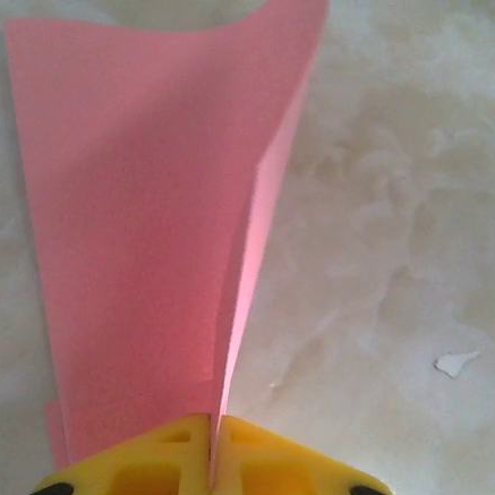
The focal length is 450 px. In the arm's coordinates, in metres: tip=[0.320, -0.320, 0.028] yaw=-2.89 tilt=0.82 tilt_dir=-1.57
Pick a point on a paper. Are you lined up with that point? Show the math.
Paper: pixel (155, 135)
Going straight down, the gripper lands at: (197, 437)
Gap right in the image ≈ -0.015 m
Gap up in the image ≈ 0.078 m
Image right, in the arm's axes = (cos(yaw), sin(yaw)) = (cos(-2.89), sin(-2.89)) = (-0.969, -0.249)
Image up, in the arm's axes = (-sin(yaw), cos(yaw)) = (0.249, -0.969)
Move = gap right × image right + gap up × image up = -0.015 × (-0.969, -0.249) + 0.078 × (0.249, -0.969) = (0.034, -0.072) m
Target = tip + move = (0.320, -0.320) + (0.034, -0.072) = (0.354, -0.392) m
Length of the move = √(0.034² + (-0.072)²) = 0.080 m
Lined up (within 0.02 m)? 0.080 ≥ 0.02, so no
